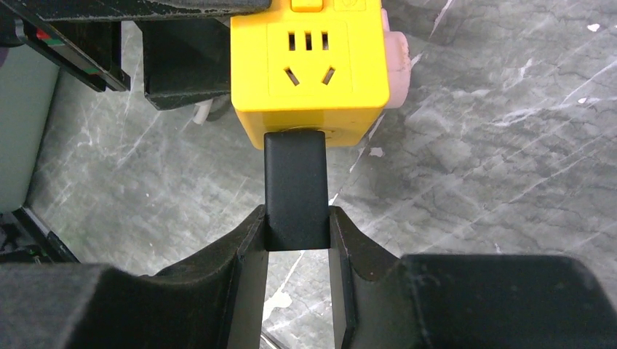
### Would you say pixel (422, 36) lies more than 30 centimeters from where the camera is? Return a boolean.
false

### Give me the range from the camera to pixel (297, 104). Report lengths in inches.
around 4.6 inches

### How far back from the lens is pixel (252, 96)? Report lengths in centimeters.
around 11.6 centimeters

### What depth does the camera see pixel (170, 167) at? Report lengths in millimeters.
around 269 millimeters

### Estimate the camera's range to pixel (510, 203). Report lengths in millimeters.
around 169 millimeters

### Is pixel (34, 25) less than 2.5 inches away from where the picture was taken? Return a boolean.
false

